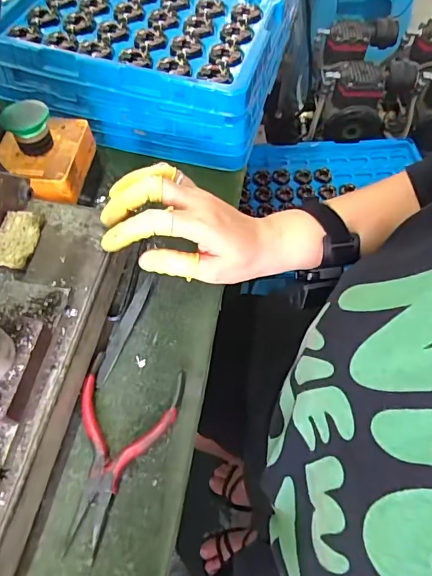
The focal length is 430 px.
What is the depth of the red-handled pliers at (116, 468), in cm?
29.7
